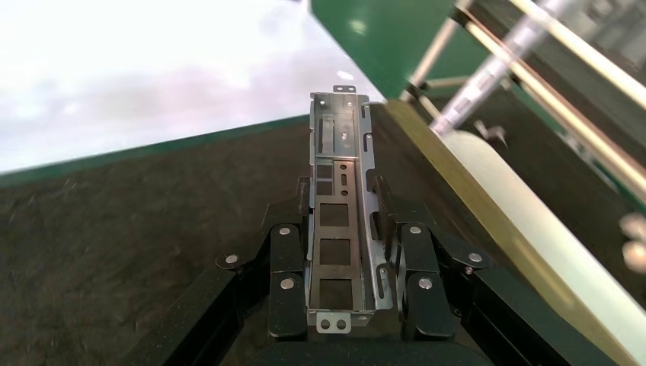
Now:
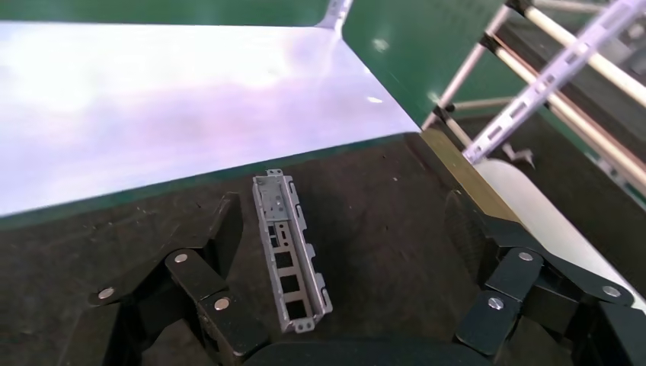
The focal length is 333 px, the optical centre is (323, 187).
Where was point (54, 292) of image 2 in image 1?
out of view
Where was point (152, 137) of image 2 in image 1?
[98, 111]
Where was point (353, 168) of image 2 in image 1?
hidden
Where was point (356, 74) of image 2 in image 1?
[324, 47]
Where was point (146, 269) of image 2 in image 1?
on the gripper
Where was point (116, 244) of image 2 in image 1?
[40, 220]
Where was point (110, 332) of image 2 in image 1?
on the gripper
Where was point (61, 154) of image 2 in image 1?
out of view
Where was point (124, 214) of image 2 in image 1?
[51, 188]
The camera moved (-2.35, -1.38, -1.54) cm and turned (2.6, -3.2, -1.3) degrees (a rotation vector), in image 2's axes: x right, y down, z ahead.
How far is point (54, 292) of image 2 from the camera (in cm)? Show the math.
Same point in image 1: out of view, so can't triangulate
Depth by eye ≈ 21.5 cm
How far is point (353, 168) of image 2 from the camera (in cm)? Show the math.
Same point in image 1: hidden, so can't triangulate
Depth by eye ≈ 35.3 cm
